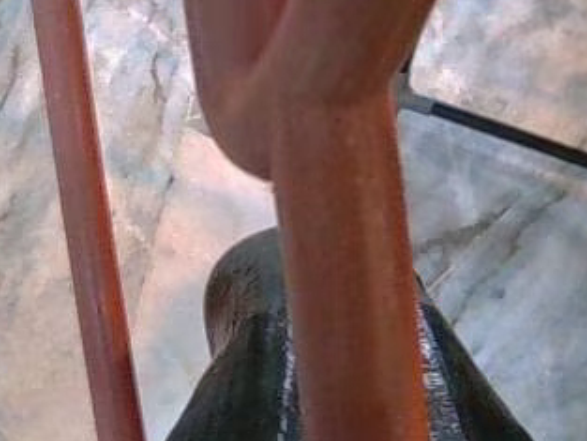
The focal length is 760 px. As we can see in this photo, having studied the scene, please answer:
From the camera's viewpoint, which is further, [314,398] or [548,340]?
[548,340]

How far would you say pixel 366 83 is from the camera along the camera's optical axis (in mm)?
66

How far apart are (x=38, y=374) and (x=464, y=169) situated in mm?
508

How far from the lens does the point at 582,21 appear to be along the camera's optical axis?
96.4 centimetres

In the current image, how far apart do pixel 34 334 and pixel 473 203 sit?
1.607 feet

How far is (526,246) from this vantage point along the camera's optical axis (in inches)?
32.25

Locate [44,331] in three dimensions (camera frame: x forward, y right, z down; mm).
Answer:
(774, -260, 116)

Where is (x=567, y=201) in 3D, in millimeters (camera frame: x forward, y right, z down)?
(845, 299, -19)

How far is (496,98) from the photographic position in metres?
0.908

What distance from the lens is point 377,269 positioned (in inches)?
2.31

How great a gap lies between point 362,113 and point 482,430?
1.15 inches

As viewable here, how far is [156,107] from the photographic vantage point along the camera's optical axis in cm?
90.1

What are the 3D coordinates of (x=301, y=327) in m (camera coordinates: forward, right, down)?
(0.057, 0.001, 0.008)

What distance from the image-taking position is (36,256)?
2.664 ft

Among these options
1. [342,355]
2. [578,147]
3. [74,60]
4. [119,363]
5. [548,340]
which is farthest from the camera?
[578,147]

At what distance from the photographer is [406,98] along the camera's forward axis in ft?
2.827

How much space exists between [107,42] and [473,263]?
1.697 ft

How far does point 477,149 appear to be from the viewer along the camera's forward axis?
87.4 cm

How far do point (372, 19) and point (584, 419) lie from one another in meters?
0.754

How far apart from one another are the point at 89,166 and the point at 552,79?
86.4 centimetres

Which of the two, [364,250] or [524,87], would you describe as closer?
[364,250]

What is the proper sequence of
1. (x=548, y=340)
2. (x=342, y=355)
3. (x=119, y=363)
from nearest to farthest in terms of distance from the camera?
(x=342, y=355), (x=119, y=363), (x=548, y=340)
